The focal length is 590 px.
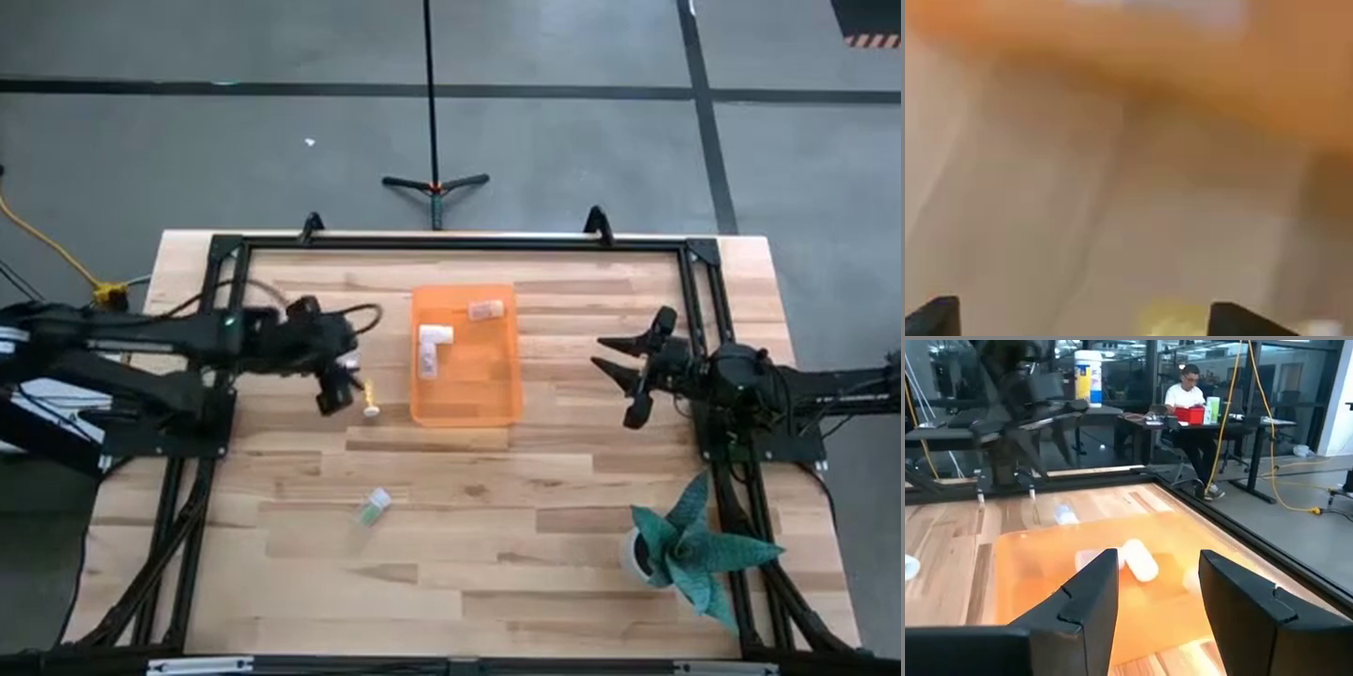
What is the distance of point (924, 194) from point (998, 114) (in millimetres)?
48

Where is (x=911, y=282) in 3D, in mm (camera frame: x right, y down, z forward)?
(-90, 47, 232)

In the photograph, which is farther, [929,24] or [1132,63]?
[929,24]

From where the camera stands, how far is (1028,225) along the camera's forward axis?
23.9 centimetres

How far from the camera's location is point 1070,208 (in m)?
0.241

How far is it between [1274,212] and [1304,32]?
80 mm

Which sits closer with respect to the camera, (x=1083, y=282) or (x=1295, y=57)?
(x=1083, y=282)

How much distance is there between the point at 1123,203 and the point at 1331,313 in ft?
0.288

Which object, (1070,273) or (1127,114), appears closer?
(1070,273)

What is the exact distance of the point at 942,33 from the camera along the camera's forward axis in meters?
0.270

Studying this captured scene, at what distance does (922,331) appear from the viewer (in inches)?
3.41

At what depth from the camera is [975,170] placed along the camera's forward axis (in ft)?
0.811

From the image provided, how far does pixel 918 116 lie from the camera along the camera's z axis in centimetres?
25.6

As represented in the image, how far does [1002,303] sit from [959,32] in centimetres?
12.2

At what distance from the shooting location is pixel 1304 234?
9.34 inches

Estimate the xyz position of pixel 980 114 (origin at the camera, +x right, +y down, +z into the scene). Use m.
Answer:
(-0.065, -0.023, 0.256)

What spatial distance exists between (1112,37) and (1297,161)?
0.088 meters

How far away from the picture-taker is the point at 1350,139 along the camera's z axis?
250mm

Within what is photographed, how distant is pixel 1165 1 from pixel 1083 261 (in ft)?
0.337

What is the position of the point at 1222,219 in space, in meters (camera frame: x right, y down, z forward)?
(0.036, 0.021, 0.239)

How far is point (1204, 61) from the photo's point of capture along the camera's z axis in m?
0.228
